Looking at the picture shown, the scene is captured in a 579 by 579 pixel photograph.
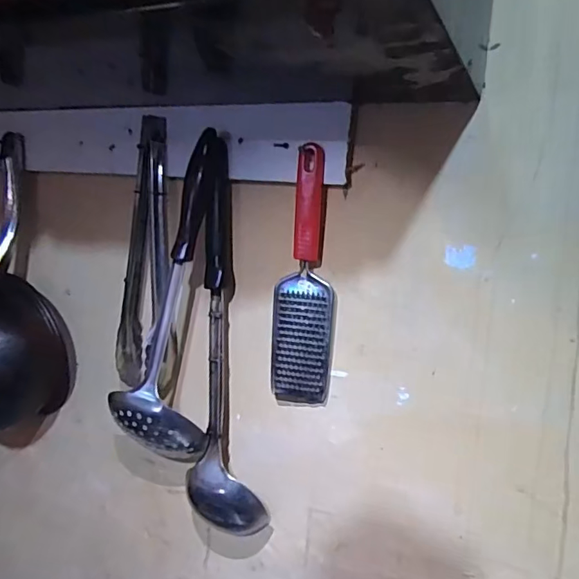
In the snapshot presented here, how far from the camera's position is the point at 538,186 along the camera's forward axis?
366 mm

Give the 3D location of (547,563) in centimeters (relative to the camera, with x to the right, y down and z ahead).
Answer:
(20.3, 21.6, 38.8)

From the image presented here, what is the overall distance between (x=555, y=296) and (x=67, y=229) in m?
0.53

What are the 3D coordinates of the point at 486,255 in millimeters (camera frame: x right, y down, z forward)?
(156, -27, 389)

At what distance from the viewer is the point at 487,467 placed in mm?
407

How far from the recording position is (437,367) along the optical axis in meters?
0.41

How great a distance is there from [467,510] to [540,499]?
0.06m

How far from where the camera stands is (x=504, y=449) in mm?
399

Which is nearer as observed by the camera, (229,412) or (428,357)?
(428,357)

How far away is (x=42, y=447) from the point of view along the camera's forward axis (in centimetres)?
65.8

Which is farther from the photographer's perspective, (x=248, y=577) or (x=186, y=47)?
(x=248, y=577)

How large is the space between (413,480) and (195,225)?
0.30m

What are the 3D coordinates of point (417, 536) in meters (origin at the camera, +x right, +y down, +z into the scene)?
(0.113, 0.219, 0.439)

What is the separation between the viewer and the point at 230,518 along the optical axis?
19.52 inches

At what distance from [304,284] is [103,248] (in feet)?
0.91

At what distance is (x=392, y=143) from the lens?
1.368ft

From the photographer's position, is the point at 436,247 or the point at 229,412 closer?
the point at 436,247

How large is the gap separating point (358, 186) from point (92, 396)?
40.6 cm

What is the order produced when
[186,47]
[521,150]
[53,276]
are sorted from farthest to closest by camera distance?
[53,276], [186,47], [521,150]

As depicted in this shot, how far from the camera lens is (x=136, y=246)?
1.741 feet

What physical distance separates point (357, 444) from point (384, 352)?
0.09 metres

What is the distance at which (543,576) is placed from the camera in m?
0.39

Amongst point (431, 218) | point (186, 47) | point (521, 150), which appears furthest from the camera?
point (186, 47)
